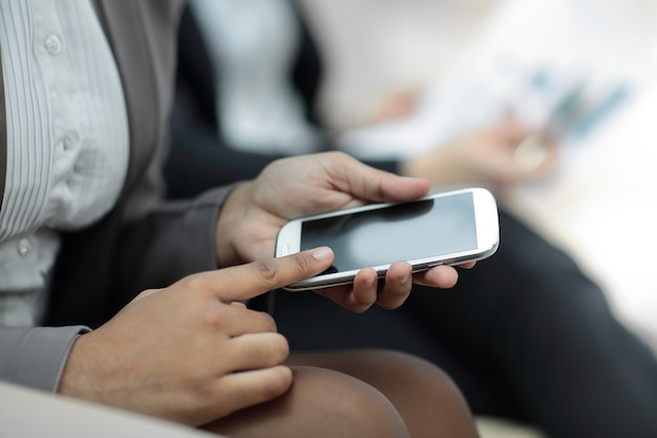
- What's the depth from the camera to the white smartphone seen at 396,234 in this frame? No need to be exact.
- Somewhere near 64cm.
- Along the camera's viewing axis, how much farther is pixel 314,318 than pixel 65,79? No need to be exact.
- by 24cm
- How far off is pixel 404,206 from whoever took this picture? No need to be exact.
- It's roughly 66cm from the lens.
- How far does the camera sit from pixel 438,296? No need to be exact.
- The camera is 88cm from pixel 438,296.
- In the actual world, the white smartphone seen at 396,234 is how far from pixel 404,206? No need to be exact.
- About 3cm.
